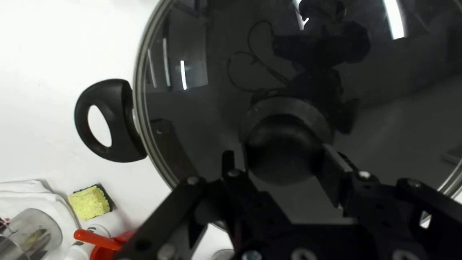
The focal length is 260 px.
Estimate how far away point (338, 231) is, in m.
0.093
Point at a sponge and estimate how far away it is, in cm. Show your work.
Pixel: (88, 201)
Opposite edges: (84, 188), (95, 216)
Apparent span = √((95 - 84)² + (216 - 188)²) = 30 px
True span ≈ 5.0 cm
Depth = focal length · true span / apparent span = 260 · 5.0 / 30 = 43.3 cm
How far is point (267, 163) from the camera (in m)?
0.159
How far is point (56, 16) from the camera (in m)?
0.334
